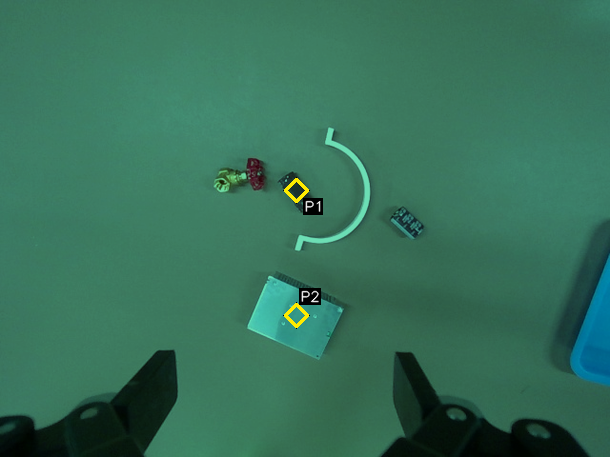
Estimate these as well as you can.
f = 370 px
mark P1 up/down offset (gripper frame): up: 9.1 cm
